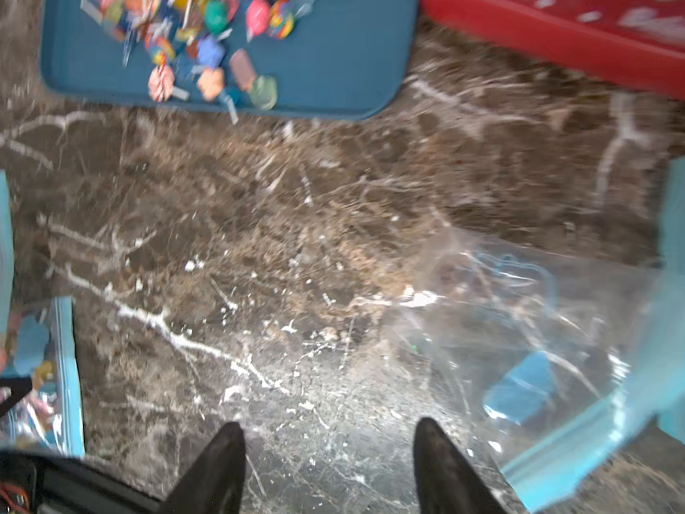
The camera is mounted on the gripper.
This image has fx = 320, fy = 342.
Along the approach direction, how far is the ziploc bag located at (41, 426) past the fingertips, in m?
0.165 m
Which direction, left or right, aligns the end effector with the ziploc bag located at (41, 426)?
Left
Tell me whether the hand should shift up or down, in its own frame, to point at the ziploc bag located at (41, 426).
Down
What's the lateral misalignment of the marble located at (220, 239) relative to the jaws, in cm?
Left: 10.0 cm
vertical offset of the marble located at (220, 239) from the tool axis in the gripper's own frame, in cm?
Down: 3.1 cm
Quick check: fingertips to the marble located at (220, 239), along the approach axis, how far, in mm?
204 mm
